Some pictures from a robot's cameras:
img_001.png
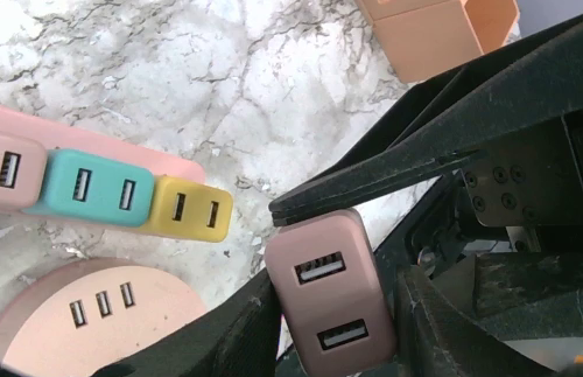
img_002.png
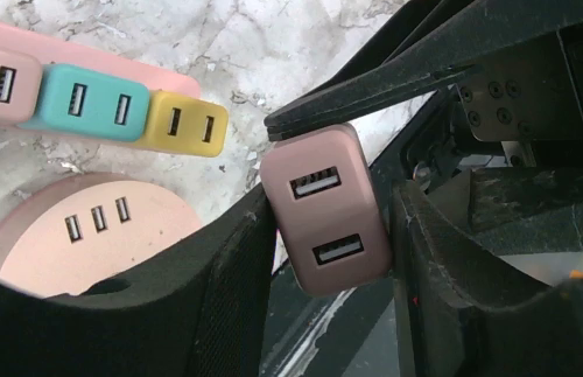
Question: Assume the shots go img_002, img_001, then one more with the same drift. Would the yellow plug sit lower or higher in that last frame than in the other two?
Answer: Lower.

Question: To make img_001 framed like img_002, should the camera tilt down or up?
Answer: Down.

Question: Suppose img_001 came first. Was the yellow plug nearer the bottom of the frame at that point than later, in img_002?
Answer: Yes.

